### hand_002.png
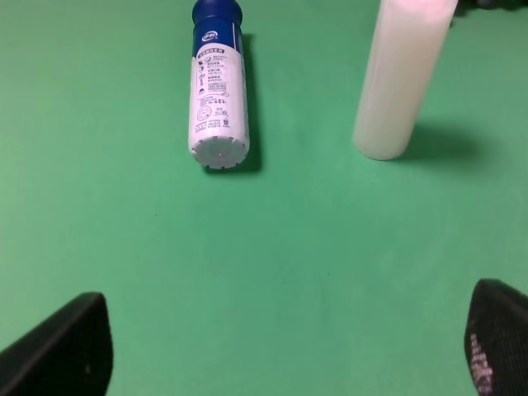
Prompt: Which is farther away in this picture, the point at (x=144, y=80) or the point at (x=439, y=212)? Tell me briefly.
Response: The more distant is the point at (x=144, y=80).

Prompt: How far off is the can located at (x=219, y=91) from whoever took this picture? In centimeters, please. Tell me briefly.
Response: Roughly 40 cm from the viewpoint.

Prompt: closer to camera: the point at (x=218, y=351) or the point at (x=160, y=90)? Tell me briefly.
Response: Closer: the point at (x=218, y=351)

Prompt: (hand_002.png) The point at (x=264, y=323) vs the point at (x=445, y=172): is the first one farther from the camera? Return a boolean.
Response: False

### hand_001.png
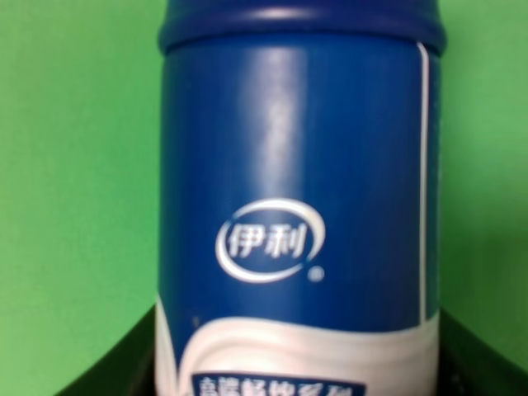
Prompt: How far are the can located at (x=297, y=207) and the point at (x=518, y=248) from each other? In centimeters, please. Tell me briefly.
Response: About 8 cm.

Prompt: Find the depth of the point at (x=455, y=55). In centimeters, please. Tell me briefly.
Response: It's about 13 cm away.

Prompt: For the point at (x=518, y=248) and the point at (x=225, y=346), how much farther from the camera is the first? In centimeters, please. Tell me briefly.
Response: by 5 cm

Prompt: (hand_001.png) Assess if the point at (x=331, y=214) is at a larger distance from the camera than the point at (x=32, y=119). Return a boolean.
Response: False

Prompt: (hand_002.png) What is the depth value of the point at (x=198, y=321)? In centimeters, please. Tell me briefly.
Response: 33 cm.

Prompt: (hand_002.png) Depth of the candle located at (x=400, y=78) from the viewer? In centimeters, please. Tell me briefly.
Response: Looks like 35 cm.

